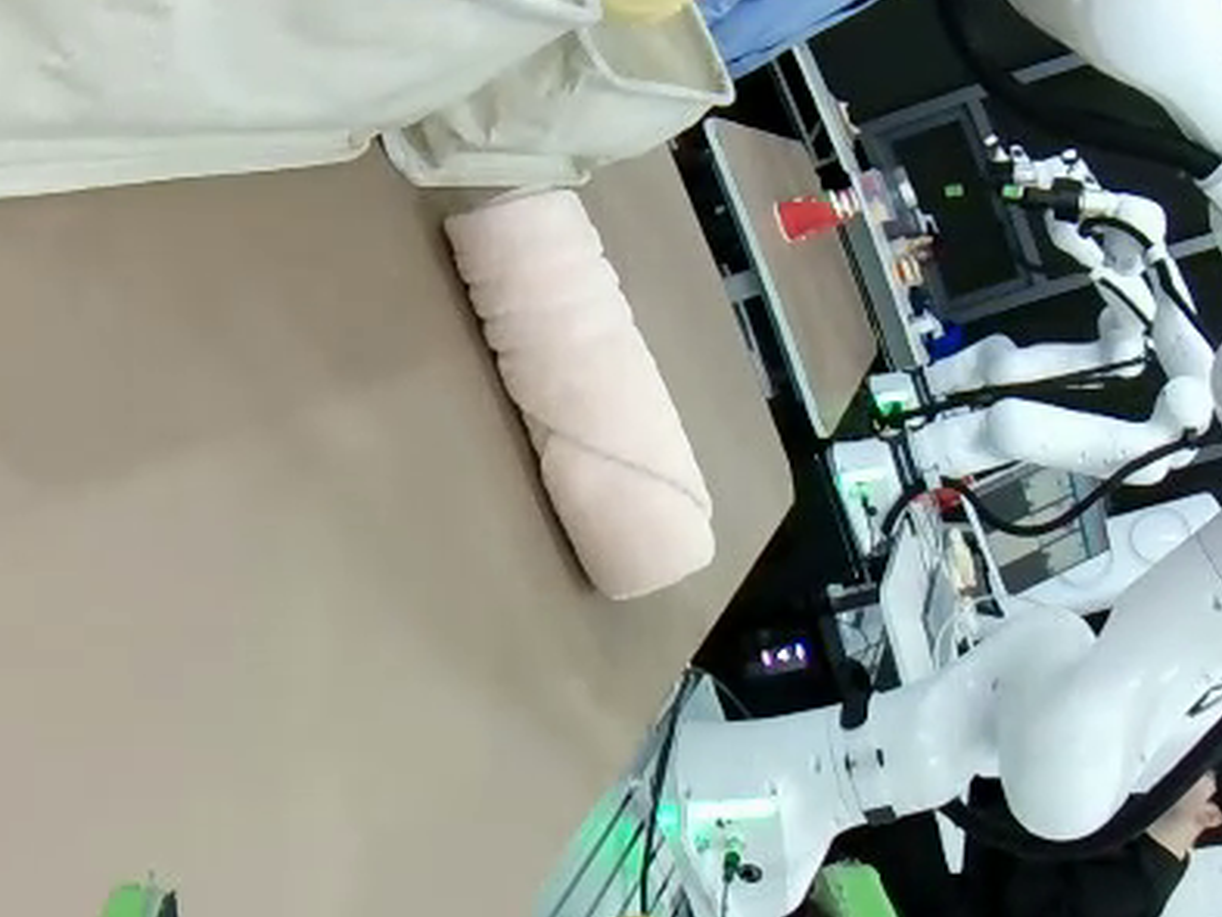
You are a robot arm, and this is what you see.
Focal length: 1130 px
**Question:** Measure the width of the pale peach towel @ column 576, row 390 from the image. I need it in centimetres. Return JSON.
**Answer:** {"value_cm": 7.3}

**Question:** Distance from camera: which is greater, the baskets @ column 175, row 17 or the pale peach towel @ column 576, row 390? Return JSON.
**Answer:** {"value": "pale peach towel"}

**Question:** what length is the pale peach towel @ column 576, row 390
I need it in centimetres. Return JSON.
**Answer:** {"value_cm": 21.1}

